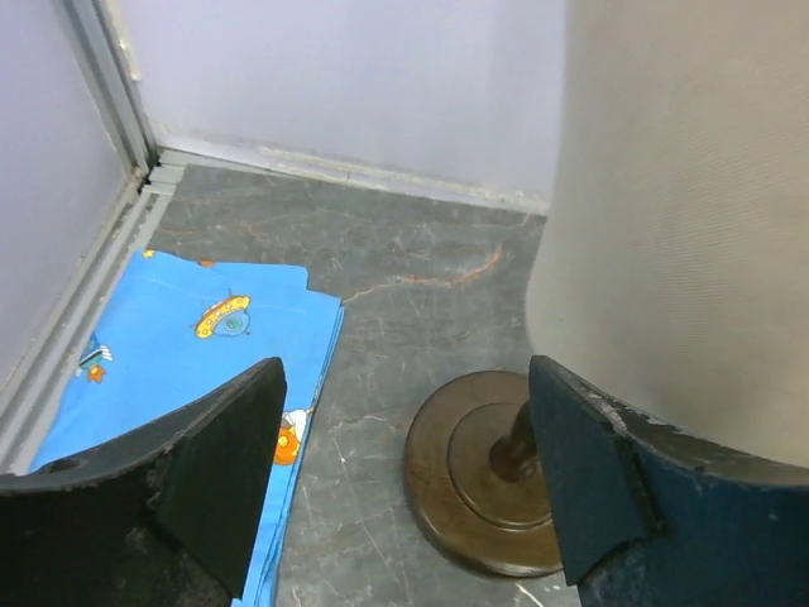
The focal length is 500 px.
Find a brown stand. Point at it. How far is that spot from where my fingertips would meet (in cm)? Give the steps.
Where the fingertips would meet: pixel (404, 366), depth ~ 14.9 cm
Brown stand: pixel (473, 471), depth ~ 35.3 cm
Forward = object depth - fingertip depth = 35.3 - 14.9 = 20.4 cm
Right of the fingertips ~ 4.6 cm
Down from the fingertips ~ 10.1 cm
Total distance = sqrt(forward**2 + right**2 + down**2) = sqrt(20.4**2 + 4.6**2 + 10.1**2) = 23.2 cm
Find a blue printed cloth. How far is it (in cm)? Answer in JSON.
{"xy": [183, 325], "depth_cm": 40.3}
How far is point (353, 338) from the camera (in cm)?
43.3
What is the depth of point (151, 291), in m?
0.41
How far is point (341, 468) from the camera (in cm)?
36.8
